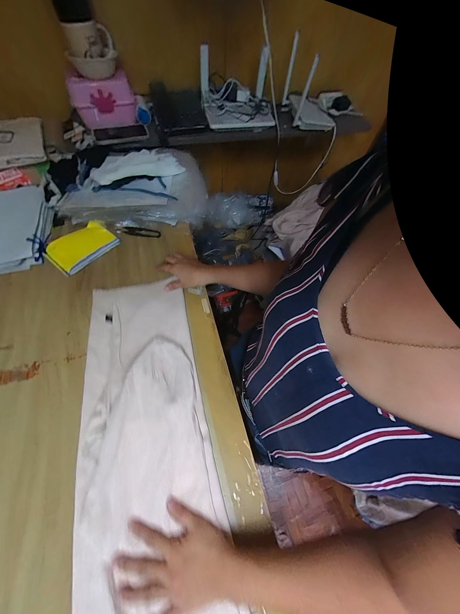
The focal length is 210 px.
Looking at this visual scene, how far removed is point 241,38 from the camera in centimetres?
68.2

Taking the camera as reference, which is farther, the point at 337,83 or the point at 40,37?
the point at 337,83

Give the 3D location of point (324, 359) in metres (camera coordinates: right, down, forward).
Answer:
(0.090, 0.050, 0.203)

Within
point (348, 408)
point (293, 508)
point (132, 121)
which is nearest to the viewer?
point (348, 408)

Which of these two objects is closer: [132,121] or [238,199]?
[132,121]

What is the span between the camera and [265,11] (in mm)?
562

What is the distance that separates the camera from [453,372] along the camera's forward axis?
0.451ft

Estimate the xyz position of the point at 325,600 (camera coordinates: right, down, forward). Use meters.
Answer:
(0.100, 0.309, 0.225)

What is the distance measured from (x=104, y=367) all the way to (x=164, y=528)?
0.845 ft

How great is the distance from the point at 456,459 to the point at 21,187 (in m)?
0.971

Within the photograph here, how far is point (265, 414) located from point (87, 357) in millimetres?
337

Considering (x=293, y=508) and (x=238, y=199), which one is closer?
(x=238, y=199)

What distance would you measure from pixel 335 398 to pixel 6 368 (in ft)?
1.788

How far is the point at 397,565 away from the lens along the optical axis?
0.718 feet

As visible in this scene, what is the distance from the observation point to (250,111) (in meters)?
0.727

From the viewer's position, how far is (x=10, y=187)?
0.607 m

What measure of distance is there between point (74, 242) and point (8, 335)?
9.58 inches

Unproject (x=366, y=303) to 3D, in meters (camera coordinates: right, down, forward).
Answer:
(0.118, -0.003, 0.186)

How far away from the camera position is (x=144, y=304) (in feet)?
1.514

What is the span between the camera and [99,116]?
642 millimetres

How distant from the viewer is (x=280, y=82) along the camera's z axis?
74.5 centimetres

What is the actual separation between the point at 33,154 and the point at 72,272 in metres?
0.363

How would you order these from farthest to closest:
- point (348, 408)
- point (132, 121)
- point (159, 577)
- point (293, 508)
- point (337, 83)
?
1. point (293, 508)
2. point (337, 83)
3. point (132, 121)
4. point (159, 577)
5. point (348, 408)
